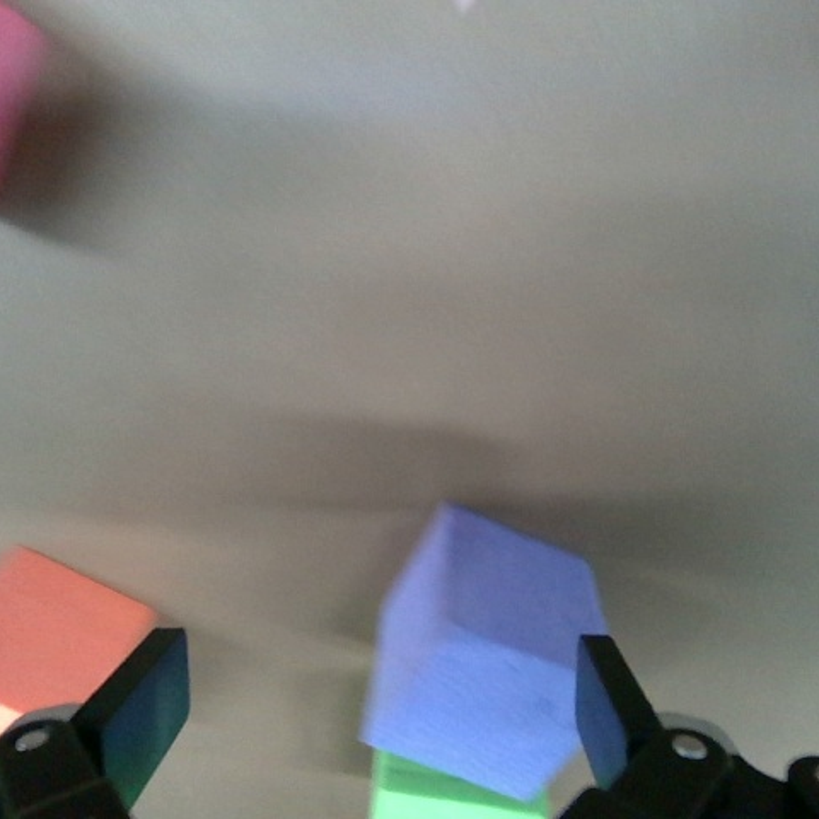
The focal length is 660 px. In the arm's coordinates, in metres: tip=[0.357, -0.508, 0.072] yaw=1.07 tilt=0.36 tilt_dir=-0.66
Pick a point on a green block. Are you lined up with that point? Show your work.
Green block: pixel (410, 792)
Spot straight below the gripper: (408, 494)
Error right in the image: about 0.004 m
Error up in the image: about -0.071 m
Image right, in the arm's axes = (cos(yaw), sin(yaw)) = (cos(1.07), sin(1.07)) = (0.480, 0.877)
Image up, in the arm's axes = (-sin(yaw), cos(yaw)) = (-0.877, 0.480)
Move = error right * image right + error up * image up = 0.004 * (0.480, 0.877) + (-0.071) * (-0.877, 0.480) = (0.064, -0.031) m
New position = tip + move = (0.357, -0.508) + (0.064, -0.031) = (0.421, -0.539) m
Distance to move = sqrt(0.064^2 + (-0.031)^2) = 0.071 m
Lined up (within 0.02 m)? 0.071 >= 0.02, so no
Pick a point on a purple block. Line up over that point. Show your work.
Purple block: pixel (490, 606)
Spot straight below the gripper: (408, 494)
Error right in the image: about 0.028 m
Error up in the image: about -0.007 m
Image right, in the arm's axes = (cos(yaw), sin(yaw)) = (cos(1.07), sin(1.07)) = (0.480, 0.877)
Image up, in the arm's axes = (-sin(yaw), cos(yaw)) = (-0.877, 0.480)
Move = error right * image right + error up * image up = 0.028 * (0.480, 0.877) + (-0.007) * (-0.877, 0.480) = (0.020, 0.021) m
New position = tip + move = (0.357, -0.508) + (0.020, 0.021) = (0.377, -0.487) m
Distance to move = sqrt(0.020^2 + 0.021^2) = 0.029 m
Lined up to begin with (within 0.02 m)? 0.029 >= 0.02, so no
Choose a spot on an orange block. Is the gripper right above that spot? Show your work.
Orange block: pixel (38, 632)
Spot straight below the gripper: (408, 494)
Error right in the image: about -0.134 m
Error up in the image: about -0.044 m
Image right, in the arm's axes = (cos(yaw), sin(yaw)) = (cos(1.07), sin(1.07)) = (0.480, 0.877)
Image up, in the arm's axes = (-sin(yaw), cos(yaw)) = (-0.877, 0.480)
Move = error right * image right + error up * image up = -0.134 * (0.480, 0.877) + (-0.044) * (-0.877, 0.480) = (-0.026, -0.139) m
New position = tip + move = (0.357, -0.508) + (-0.026, -0.139) = (0.331, -0.647) m
Distance to move = sqrt((-0.026)^2 + (-0.139)^2) = 0.141 m
Lined up (within 0.02 m)? 0.141 >= 0.02, so no
